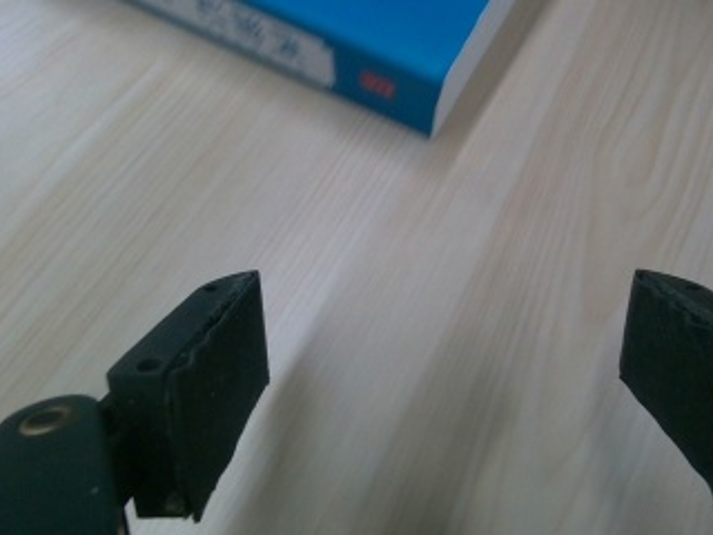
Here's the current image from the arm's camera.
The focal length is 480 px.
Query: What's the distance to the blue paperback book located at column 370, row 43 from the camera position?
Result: Roughly 13.6 centimeters.
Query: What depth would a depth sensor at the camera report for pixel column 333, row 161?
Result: The camera is 15.0 centimeters from pixel column 333, row 161.
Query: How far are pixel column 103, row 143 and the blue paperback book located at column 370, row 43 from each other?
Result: Approximately 8.5 centimeters.
